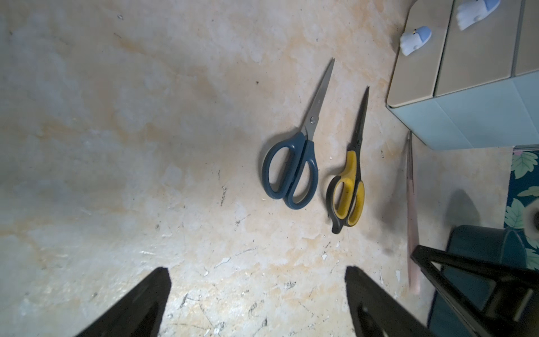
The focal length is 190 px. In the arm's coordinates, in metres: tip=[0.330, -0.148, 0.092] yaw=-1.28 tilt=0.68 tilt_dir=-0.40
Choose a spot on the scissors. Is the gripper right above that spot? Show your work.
Scissors: at (300, 144)
Going straight down, the gripper lands at: (221, 233)
Gap right in the picture ≈ 0.076 m
Gap up in the picture ≈ 0.077 m
Picture right, in the arm's axes = (cos(yaw), sin(yaw)) = (cos(-1.28), sin(-1.28)) = (0.287, -0.958)
Picture up, in the arm's axes = (-sin(yaw), cos(yaw)) = (0.958, 0.287)
Move = gap right × picture right + gap up × picture up = 0.076 × (0.287, -0.958) + 0.077 × (0.958, 0.287) = (0.096, -0.051) m
Goal = tip + move = (0.330, -0.148) + (0.096, -0.051) = (0.426, -0.199) m
Length of the move = √(0.096² + (-0.051)²) = 0.109 m
Lined up (within 0.02 m)? 0.109 ≥ 0.02, so no
